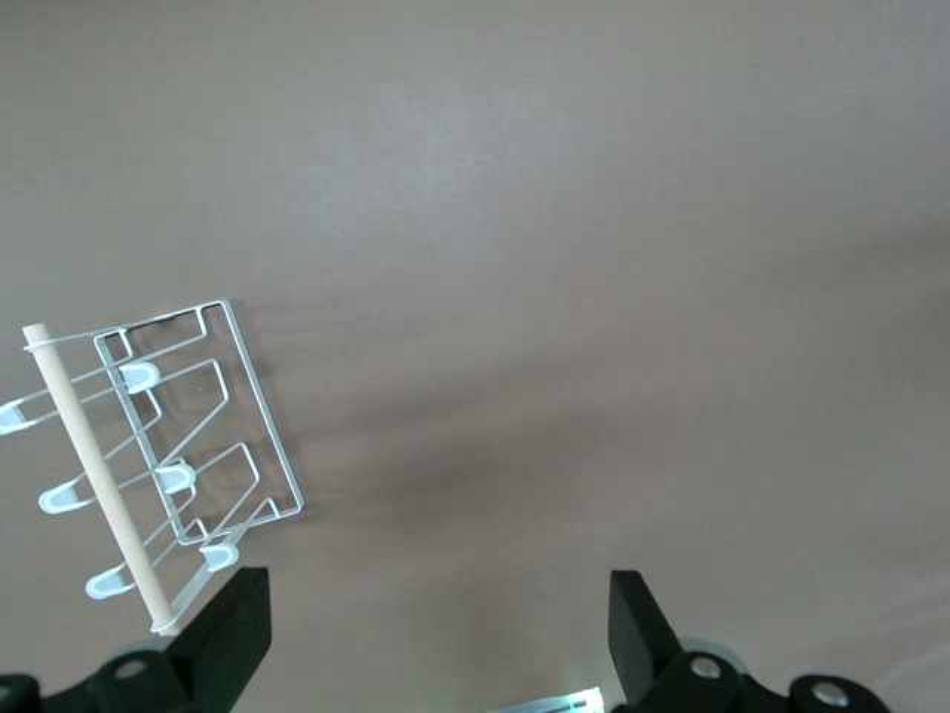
With respect to the gripper, is the pale wooden dowel located on the left or on the right?
Answer:
Going by the photo, left.
How far ahead of the fingertips is the pale wooden dowel, measured along the gripper's pointing direction?
Answer:
22.2 cm from the fingertips.
In its own camera frame, must the tool tip rise or drop to point straight at the pale wooden dowel?
Answer:
Shift up, then it points at the pale wooden dowel.
